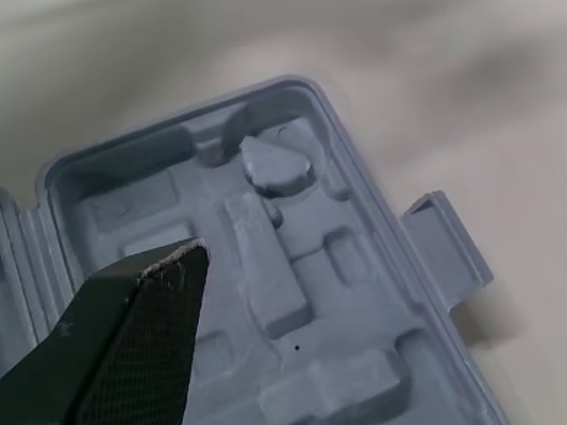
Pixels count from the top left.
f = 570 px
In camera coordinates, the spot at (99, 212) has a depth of 0.238 m.
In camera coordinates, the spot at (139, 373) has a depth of 0.073 m.
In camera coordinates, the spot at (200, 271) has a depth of 0.102 m.
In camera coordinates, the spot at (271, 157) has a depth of 0.238 m.
